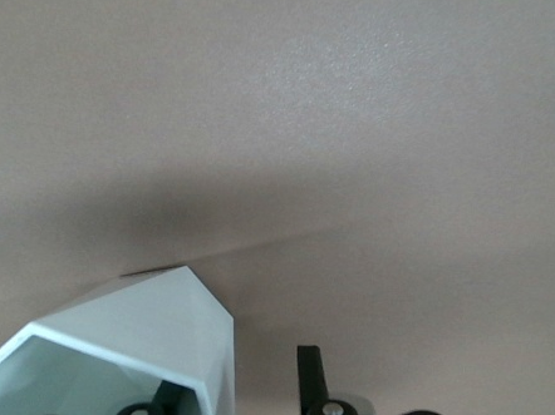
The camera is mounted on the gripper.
the cup @ 128,345 distance to camera:
5.4 inches
camera-to-point 32,312 distance:
8.4 inches
point 451,44 depth from viewpoint:
7.8 inches
point 455,226 depth:
8.2 inches
point 372,314 depth from viewpoint:
8.4 inches
measured depth of point 156,177:
8.1 inches
point 52,120 z distance from camera:
8.0 inches
viewer distance to point 479,50:
7.8 inches
